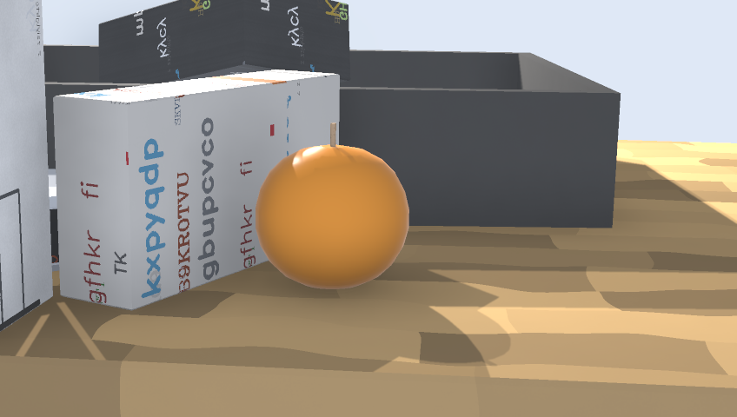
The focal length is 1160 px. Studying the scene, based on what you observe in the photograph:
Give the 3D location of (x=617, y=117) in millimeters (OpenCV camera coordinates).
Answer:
(136, -49, 633)

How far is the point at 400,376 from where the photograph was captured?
16.07 inches

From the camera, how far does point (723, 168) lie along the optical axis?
84.8 centimetres

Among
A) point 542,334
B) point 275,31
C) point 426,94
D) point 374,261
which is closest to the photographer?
point 542,334

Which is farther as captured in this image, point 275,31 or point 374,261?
point 275,31

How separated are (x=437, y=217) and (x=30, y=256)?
246 mm

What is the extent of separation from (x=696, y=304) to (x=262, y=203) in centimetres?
19.2

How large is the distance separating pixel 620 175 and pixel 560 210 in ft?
0.613

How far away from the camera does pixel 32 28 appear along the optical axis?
1.508ft

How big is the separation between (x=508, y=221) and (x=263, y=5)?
21.2 cm

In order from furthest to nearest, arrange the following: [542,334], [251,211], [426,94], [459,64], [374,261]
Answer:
[459,64], [426,94], [251,211], [374,261], [542,334]

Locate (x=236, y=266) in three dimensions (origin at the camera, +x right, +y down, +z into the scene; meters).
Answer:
(-0.061, 0.027, 0.536)

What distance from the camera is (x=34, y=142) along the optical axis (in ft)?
1.530

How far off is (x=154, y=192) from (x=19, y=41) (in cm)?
8.0

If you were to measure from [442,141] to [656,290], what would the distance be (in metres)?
0.161

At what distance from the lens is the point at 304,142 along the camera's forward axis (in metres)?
0.575

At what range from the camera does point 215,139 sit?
1.675 feet

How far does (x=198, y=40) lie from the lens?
0.742 meters

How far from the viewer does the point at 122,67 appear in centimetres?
79.7

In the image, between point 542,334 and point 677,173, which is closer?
point 542,334

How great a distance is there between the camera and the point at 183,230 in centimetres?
49.9

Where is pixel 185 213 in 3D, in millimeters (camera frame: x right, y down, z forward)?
(-78, 2, 498)
